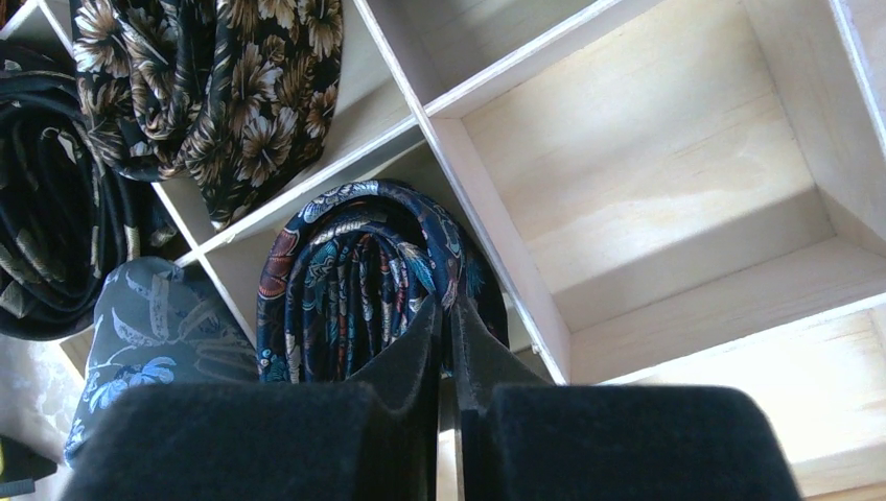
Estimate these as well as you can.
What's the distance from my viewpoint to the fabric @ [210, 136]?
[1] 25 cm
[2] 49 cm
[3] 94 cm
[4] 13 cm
[4]
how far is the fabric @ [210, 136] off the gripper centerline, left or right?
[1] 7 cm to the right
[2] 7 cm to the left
[2]
